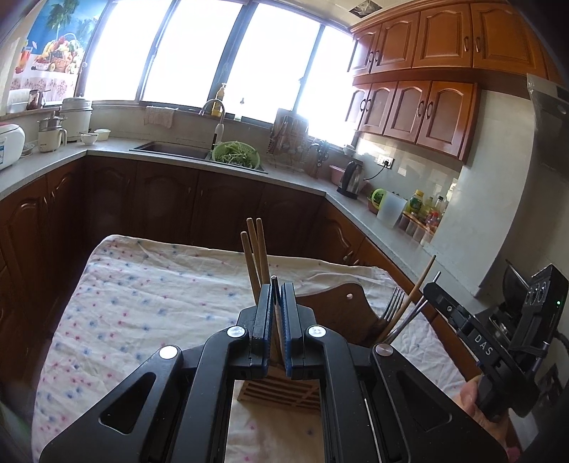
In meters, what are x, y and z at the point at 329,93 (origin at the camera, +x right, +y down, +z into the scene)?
(0.508, -1.270, 1.655)

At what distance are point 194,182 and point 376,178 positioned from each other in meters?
1.36

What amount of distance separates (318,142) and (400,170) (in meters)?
0.64

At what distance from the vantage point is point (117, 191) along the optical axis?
39.39 inches

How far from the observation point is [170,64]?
1.28m

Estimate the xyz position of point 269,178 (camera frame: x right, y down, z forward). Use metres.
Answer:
(-0.020, -0.298, 1.166)

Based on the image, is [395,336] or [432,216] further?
[432,216]

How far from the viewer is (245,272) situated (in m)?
0.46

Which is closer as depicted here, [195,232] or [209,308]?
[209,308]

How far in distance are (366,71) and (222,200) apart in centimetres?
136.9

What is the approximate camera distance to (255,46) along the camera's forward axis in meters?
1.35

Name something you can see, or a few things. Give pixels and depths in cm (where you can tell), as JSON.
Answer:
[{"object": "thin metal utensil handle", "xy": [274, 281]}, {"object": "sink", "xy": [170, 150]}, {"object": "dotted white cloth", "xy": [142, 303], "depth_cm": 31.0}, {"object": "kettle", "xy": [350, 180], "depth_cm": 132.3}, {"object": "green colander", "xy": [236, 154], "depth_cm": 132.6}, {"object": "slatted wooden holder", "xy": [277, 394], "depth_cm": 20.1}]

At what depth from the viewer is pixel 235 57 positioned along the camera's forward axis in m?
1.37

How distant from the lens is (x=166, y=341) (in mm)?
268

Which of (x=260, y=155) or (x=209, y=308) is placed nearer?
(x=209, y=308)

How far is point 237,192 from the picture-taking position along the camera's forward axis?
1.17m

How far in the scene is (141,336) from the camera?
0.26 m

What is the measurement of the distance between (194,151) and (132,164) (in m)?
0.51
